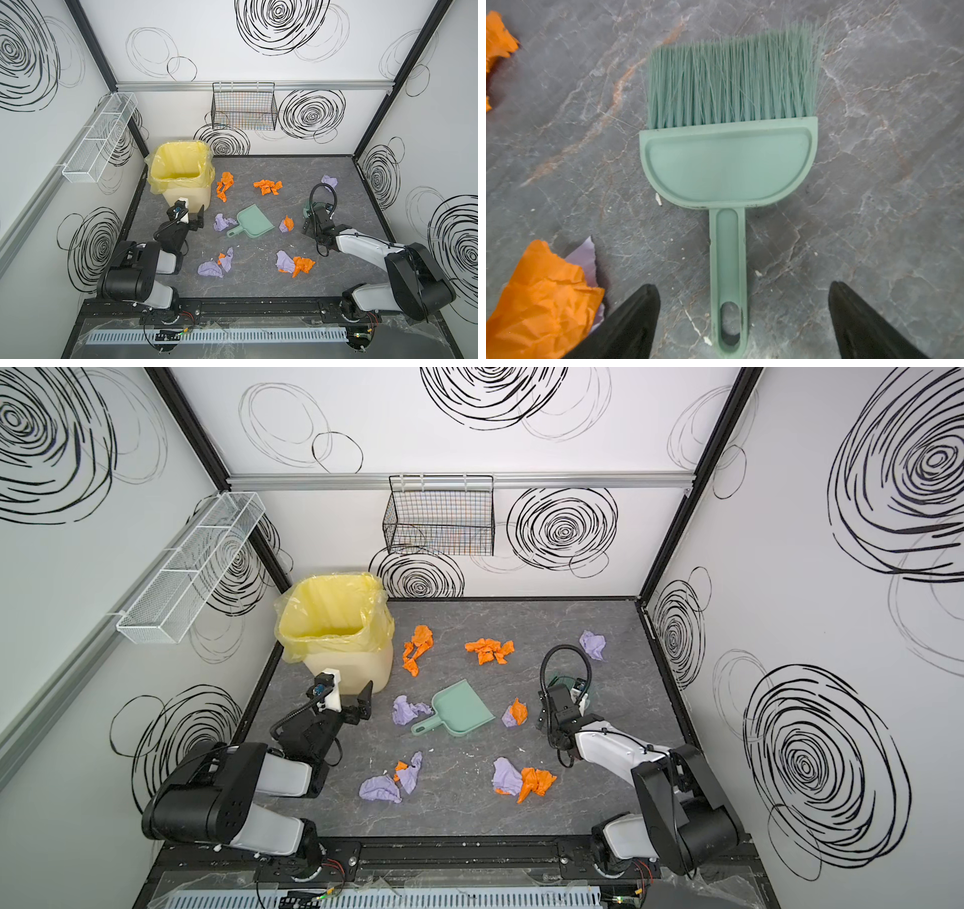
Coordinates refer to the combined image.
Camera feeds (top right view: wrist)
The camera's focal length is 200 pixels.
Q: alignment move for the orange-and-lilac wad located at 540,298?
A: Left: 4.8 in and down: 1.1 in.
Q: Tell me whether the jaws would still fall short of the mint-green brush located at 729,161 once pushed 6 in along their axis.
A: No.
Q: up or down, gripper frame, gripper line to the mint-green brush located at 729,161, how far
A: Up: 1.4 in.
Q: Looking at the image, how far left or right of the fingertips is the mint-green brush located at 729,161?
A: Left: 0.3 in.
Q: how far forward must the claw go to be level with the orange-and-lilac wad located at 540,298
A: 0.7 in.
